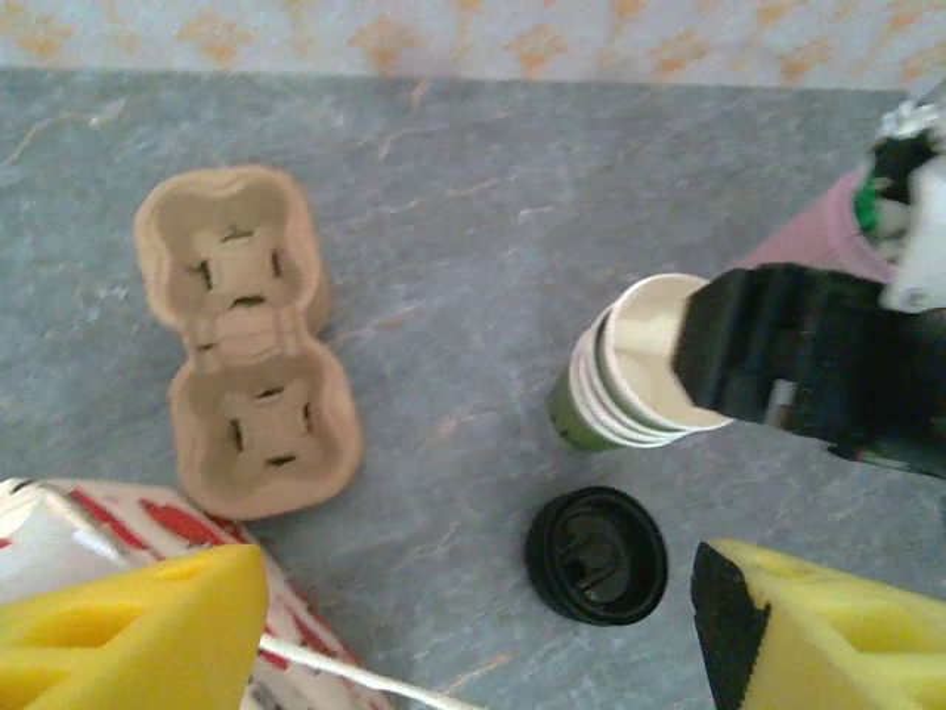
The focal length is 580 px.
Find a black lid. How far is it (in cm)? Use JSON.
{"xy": [596, 553], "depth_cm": 40.4}
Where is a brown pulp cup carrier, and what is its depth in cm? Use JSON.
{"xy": [263, 417], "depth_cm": 38.6}
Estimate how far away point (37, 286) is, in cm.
44.2
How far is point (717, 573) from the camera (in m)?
0.083
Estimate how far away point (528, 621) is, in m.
0.419
